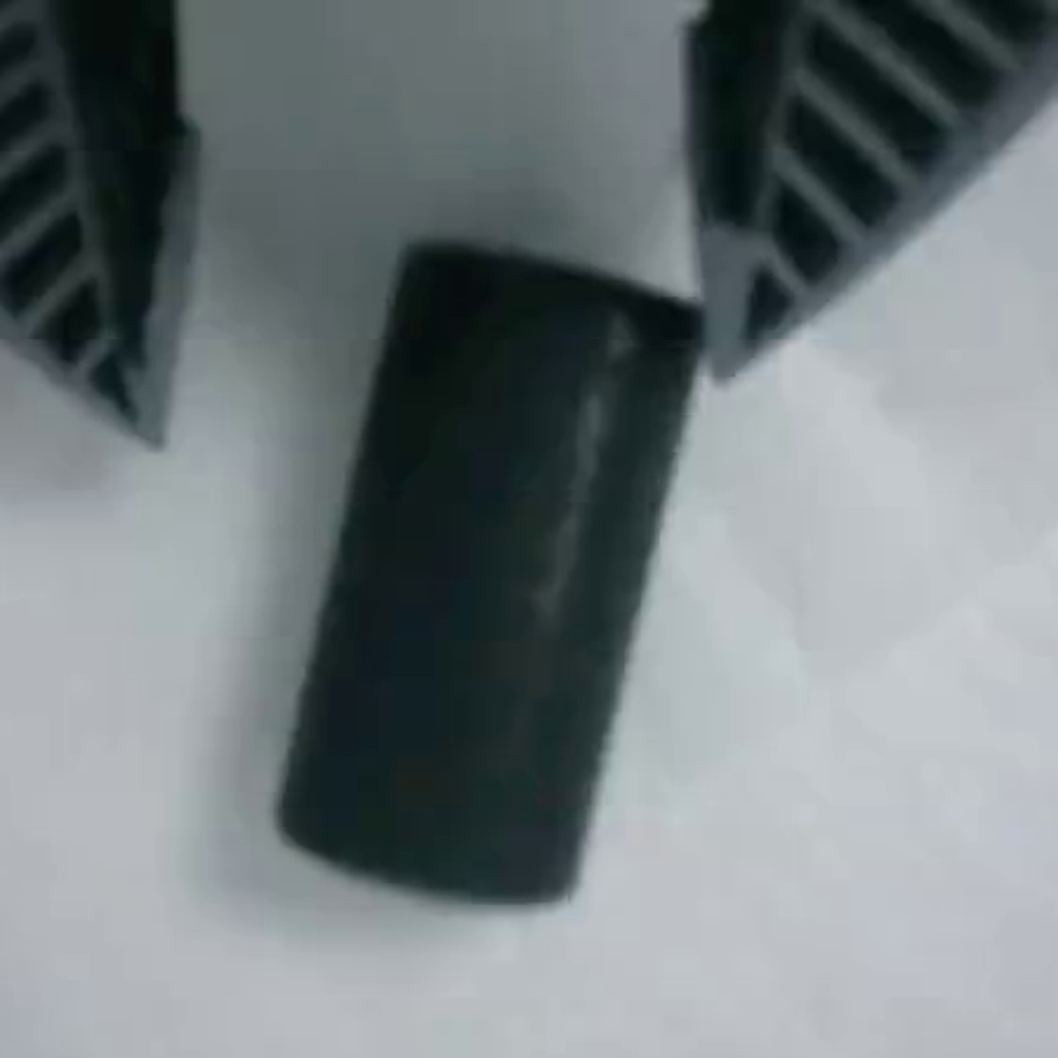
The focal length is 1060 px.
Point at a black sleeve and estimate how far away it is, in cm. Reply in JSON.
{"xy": [486, 590], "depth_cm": 11.0}
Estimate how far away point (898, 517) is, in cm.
13.1
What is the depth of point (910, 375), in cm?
13.3
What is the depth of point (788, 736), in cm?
12.9
